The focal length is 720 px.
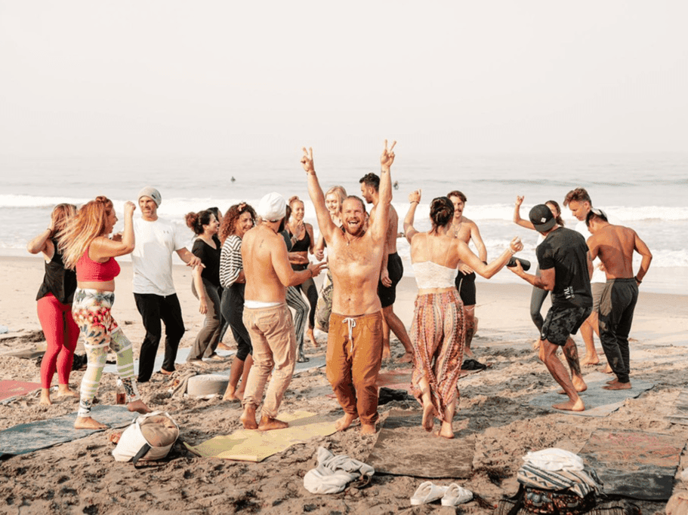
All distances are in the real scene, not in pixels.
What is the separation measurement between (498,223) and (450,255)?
825 inches

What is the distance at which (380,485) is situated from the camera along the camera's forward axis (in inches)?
192

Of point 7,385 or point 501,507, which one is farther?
point 7,385

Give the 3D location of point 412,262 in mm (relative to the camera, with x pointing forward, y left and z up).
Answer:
(6105, -586, -39)

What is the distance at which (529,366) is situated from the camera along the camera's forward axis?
8.27 meters

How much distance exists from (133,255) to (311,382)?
2.27m

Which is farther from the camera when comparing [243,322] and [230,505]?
[243,322]

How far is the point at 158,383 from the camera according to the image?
7570mm

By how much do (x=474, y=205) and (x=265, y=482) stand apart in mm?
29494

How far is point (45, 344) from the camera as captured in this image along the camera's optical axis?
30.8ft

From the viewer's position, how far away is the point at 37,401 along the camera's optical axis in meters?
6.80

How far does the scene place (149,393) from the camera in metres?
7.21

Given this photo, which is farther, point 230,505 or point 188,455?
point 188,455

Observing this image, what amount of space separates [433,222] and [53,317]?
11.9 feet

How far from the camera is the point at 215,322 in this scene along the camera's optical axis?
8.43 meters

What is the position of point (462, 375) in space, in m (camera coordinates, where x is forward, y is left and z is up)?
(7.90, -1.31, -1.30)

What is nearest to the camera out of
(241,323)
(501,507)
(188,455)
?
(501,507)

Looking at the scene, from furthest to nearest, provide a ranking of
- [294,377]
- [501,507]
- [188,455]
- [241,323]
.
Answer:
[294,377] > [241,323] > [188,455] > [501,507]

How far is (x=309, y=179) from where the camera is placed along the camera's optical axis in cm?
583

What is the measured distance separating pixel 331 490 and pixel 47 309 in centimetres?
350

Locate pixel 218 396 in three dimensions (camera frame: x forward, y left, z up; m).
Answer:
(6.99, 1.22, -1.36)

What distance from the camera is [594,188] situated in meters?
38.7

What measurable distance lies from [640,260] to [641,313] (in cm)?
520
